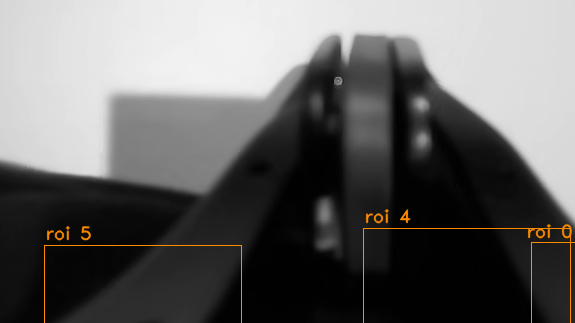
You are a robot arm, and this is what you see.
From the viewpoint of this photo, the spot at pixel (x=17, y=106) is 5.7 inches away.
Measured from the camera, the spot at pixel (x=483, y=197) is 2.9 inches away.
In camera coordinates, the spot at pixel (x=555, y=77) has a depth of 6.3 inches.
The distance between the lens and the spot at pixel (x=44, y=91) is 5.7 inches.
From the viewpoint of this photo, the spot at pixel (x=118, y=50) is 5.8 inches away.
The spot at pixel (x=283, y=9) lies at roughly 5.9 inches from the camera.
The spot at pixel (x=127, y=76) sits 5.8 inches from the camera.
